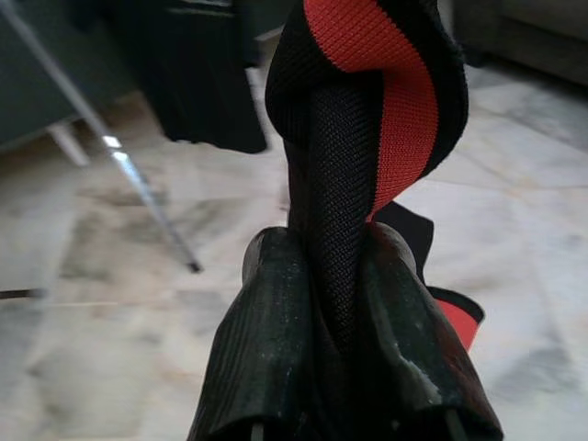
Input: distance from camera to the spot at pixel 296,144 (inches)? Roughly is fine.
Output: I'd estimate 3 inches.
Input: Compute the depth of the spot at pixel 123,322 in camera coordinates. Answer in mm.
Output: I'd estimate 883 millimeters.
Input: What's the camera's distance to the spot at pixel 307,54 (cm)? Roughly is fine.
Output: Its depth is about 7 centimeters.
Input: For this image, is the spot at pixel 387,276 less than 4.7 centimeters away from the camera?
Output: no
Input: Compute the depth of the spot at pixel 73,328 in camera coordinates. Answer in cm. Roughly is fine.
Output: Close to 89 centimeters.
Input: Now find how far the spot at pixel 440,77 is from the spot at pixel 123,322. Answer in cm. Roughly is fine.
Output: Just about 97 centimeters.
